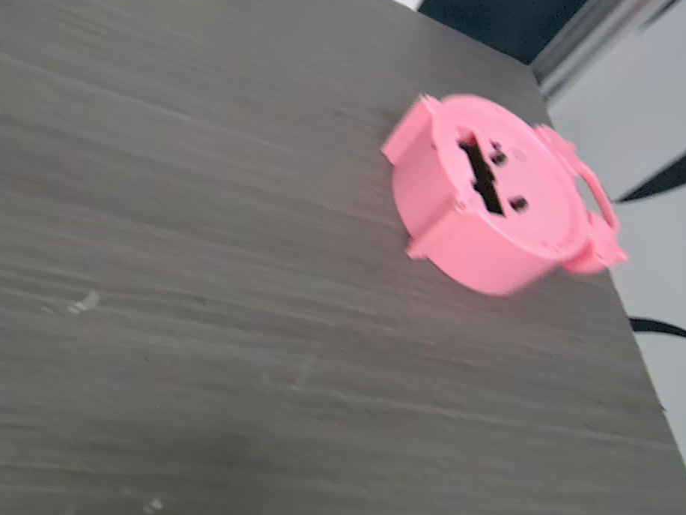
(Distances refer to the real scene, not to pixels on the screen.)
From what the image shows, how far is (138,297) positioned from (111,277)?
1.3 centimetres

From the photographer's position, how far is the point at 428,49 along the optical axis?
41.3 cm

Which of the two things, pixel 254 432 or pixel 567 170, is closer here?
pixel 254 432

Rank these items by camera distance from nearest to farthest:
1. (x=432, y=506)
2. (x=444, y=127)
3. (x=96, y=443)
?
(x=96, y=443) → (x=432, y=506) → (x=444, y=127)

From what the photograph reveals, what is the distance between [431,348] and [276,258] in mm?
86

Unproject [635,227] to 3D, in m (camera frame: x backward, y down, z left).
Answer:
(-0.461, -0.021, -0.242)

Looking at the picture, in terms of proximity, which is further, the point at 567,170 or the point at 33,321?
the point at 567,170

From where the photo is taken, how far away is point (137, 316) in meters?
0.182

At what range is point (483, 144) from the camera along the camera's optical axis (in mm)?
303

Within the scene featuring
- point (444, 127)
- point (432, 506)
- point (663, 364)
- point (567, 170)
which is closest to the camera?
point (432, 506)

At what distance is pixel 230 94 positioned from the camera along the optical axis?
0.897 feet

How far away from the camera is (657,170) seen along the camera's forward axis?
18.08 inches

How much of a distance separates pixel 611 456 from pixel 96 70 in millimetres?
315

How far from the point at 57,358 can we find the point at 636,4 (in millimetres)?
534

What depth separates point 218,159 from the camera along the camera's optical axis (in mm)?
244

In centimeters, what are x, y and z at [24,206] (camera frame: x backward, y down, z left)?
(-18.2, -1.8, 12.3)

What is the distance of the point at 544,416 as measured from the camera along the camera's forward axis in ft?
0.868

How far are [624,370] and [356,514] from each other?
0.208 meters

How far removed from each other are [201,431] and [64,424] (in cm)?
4.5

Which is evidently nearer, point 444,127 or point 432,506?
point 432,506

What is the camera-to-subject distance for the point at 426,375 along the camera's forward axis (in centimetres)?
23.8

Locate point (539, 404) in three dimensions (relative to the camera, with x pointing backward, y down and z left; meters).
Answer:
(-0.266, 0.070, -0.098)

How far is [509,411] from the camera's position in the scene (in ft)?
0.831
